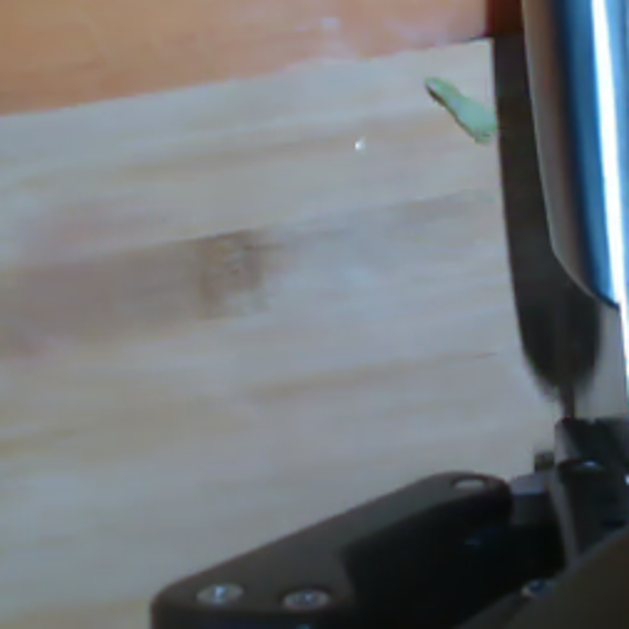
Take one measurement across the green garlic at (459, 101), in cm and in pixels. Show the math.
Actual size ≈ 1.6 cm
Opposite edges: (436, 78), (494, 136)
Size in pixels = √((494 − 436)² + (136 − 78)²) = 82 px
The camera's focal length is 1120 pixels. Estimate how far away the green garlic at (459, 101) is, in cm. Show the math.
Distance = focal length × actual size ÷ size in pixels = 1120 × 1.6 ÷ 82 = 21.9 cm
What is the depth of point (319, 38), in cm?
24.0
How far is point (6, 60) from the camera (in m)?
0.24
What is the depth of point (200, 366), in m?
0.20
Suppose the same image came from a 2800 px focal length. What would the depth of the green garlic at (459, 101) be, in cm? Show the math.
Distance = focal length × actual size ÷ size in pixels = 2800 × 1.6 ÷ 82 = 54.6 cm
